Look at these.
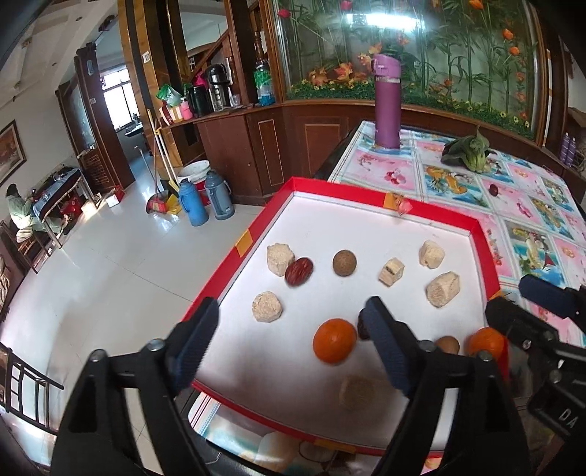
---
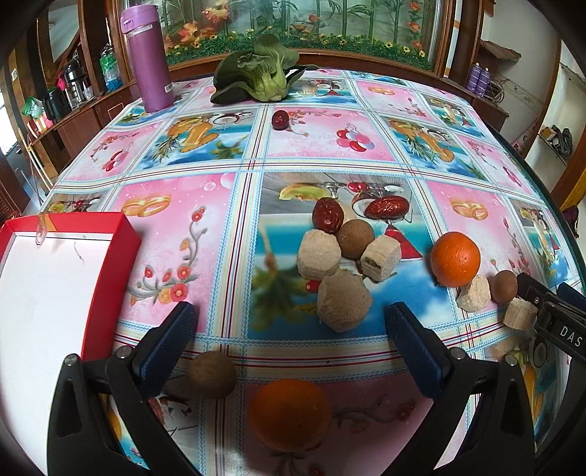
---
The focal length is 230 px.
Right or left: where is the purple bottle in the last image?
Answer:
Left
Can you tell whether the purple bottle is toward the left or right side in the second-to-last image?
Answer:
Right
